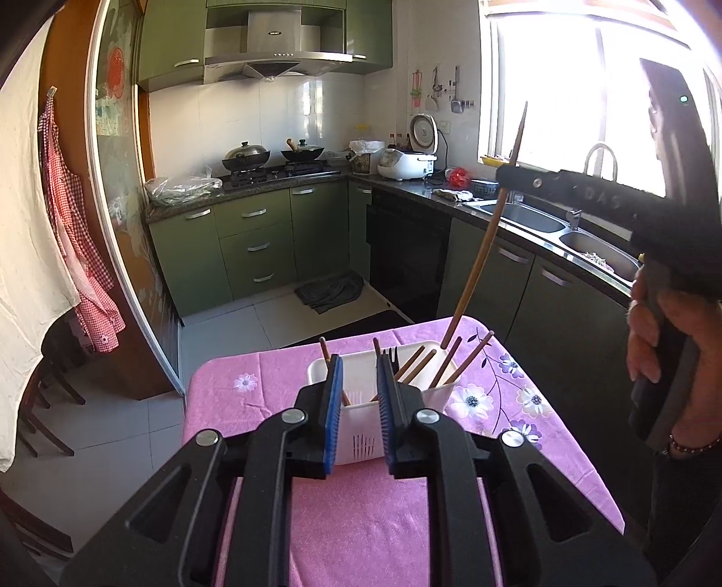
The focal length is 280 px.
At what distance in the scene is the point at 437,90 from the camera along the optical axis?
4.647 ft

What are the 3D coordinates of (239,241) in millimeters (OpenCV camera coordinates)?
(-720, -327, 1554)

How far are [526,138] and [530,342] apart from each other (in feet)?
3.833

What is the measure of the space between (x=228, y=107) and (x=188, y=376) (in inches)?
70.93

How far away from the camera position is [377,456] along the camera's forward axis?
12.72 inches

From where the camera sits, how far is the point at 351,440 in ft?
0.893

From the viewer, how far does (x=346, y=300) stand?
1866 millimetres

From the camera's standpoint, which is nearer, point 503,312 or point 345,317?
point 503,312

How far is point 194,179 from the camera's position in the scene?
4.334 feet

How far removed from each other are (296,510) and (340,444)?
11.7 cm

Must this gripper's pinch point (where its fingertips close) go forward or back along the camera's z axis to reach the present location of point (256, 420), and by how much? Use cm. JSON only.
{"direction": "forward", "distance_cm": 24.1}

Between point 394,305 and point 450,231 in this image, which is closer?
point 450,231

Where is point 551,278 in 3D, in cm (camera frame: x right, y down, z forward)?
(62.1, -5.6, 73.8)

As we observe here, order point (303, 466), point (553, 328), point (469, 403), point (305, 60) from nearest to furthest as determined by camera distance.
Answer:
point (303, 466), point (469, 403), point (553, 328), point (305, 60)

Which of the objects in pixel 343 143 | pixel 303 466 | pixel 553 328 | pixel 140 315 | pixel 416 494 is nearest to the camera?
pixel 303 466

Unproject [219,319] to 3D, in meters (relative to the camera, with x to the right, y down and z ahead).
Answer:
(-0.932, 0.156, 1.706)

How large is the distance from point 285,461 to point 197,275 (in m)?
1.750

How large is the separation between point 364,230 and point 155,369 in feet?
4.751

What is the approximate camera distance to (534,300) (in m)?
0.826

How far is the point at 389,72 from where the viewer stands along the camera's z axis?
5.308 feet

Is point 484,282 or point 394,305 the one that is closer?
point 484,282

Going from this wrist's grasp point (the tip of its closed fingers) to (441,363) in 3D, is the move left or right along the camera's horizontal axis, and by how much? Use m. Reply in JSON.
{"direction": "right", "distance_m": 0.087}

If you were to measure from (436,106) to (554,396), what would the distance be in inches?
70.45

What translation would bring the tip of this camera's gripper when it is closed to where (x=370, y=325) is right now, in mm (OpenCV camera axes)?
(75, 142, 1534)

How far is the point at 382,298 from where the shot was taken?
1876mm

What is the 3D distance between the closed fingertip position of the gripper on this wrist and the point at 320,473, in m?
0.067

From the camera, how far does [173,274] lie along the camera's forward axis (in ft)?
4.650
